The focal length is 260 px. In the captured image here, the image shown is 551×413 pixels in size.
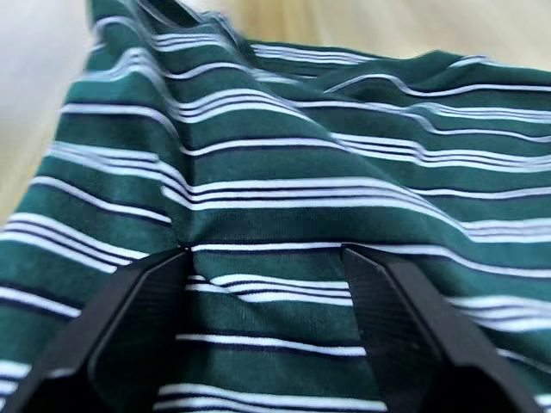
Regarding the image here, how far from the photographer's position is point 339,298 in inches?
3.56

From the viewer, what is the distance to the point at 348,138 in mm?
125

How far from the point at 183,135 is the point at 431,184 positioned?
11.0 centimetres

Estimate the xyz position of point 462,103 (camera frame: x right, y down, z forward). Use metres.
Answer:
(0.100, -0.064, 0.139)

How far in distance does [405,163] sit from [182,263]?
105 millimetres

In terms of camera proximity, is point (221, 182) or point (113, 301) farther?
point (221, 182)

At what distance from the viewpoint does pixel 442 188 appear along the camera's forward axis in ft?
0.379

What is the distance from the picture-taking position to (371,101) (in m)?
0.134

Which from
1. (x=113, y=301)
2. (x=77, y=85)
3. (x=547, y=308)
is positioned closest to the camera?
(x=113, y=301)

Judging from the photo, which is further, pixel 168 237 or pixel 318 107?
pixel 318 107

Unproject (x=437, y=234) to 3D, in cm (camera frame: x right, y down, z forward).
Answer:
(5.8, 0.4, 9.3)

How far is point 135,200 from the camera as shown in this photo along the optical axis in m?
0.097

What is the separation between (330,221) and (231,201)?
0.037 metres

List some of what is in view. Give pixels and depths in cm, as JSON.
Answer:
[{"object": "striped fabric", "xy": [301, 155], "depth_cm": 9.8}]

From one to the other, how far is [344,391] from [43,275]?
98mm

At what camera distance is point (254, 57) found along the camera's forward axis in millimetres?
143

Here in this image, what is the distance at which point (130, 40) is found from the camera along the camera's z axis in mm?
118

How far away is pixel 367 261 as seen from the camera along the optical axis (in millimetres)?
80
